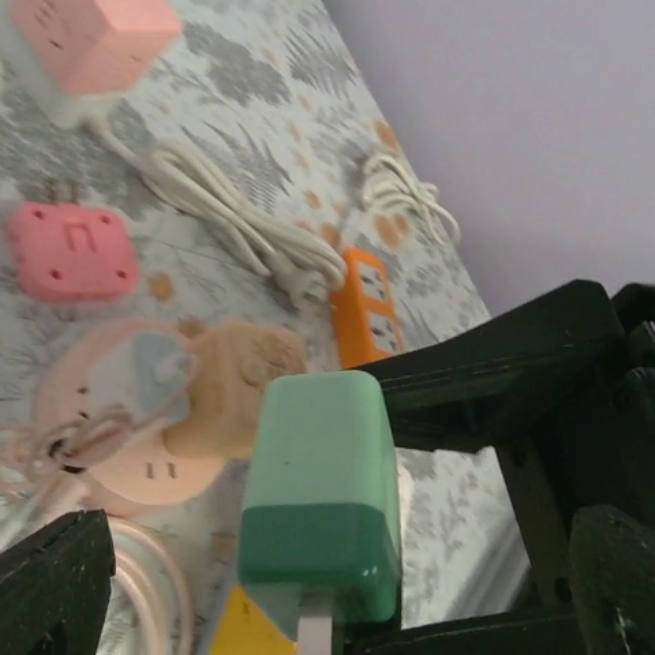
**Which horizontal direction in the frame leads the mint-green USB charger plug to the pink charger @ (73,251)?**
left

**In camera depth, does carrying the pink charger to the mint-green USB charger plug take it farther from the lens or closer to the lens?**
closer

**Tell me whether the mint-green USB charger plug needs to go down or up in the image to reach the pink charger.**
up

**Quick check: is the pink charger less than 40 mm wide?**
no

